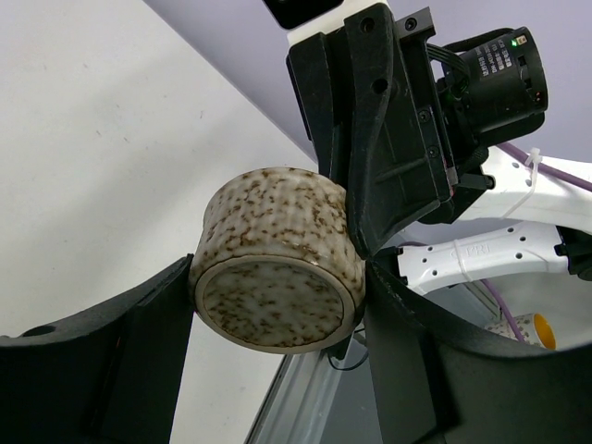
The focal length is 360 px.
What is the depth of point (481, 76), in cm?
22.6
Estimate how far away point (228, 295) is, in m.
0.126
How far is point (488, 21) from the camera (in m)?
0.528
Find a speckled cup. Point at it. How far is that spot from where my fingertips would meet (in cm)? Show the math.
Where the fingertips would meet: pixel (280, 267), depth ≈ 14.9 cm
Speckled cup: pixel (276, 277), depth ≈ 11.8 cm
Ahead = object depth − fingertip depth = 11.8 − 14.9 = -3.1 cm
Right of the fingertips ≈ 0.0 cm
Down from the fingertips ≈ -0.1 cm
Total distance = √(ahead² + right² + down²) = √((-3.1)² + 0.0² + (-0.1)²) = 3.1 cm
